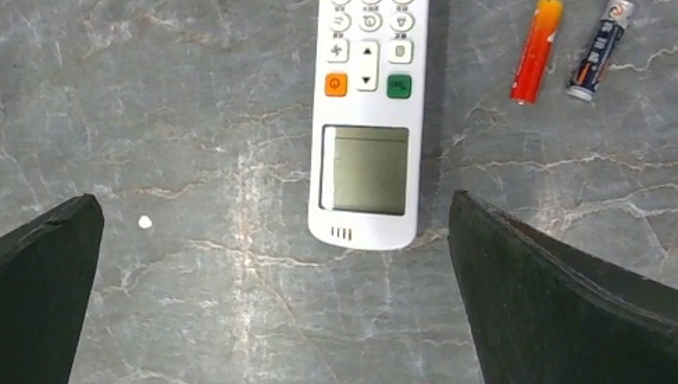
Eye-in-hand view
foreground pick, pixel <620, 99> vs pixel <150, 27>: pixel <620, 99>
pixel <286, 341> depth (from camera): 28.9 centimeters
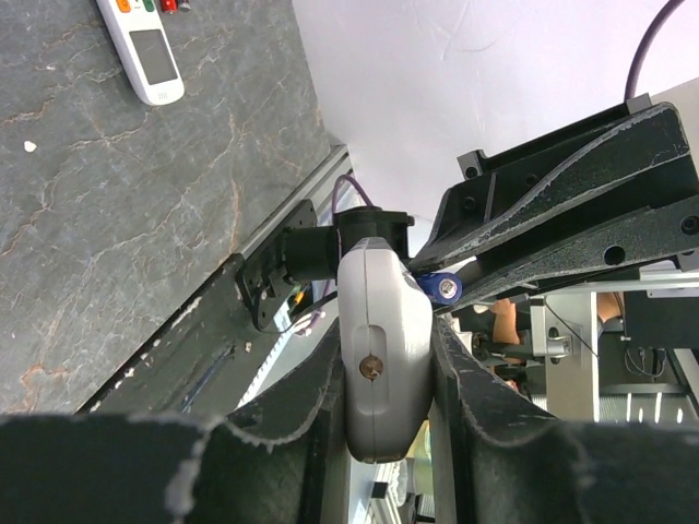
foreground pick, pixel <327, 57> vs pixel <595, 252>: pixel <595, 252>
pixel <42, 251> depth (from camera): 29.8 centimeters
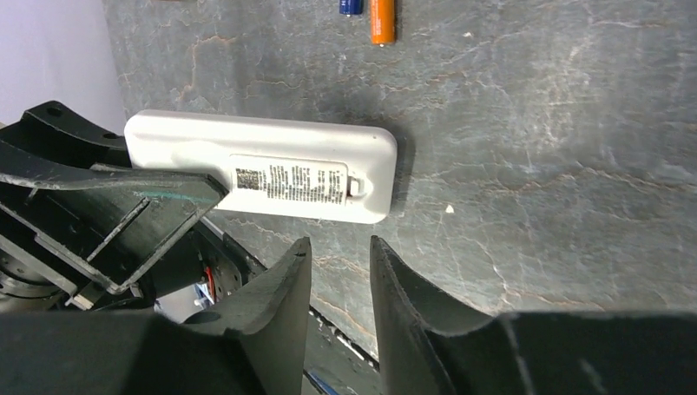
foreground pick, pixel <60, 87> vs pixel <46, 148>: pixel <46, 148>
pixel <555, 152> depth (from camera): 13.4 centimeters
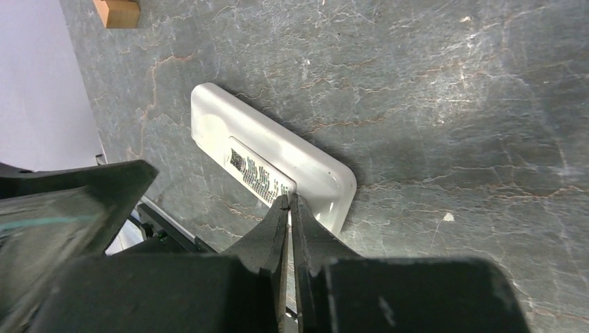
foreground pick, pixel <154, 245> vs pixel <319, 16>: pixel <319, 16>
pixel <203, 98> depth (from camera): 19.2 centimeters
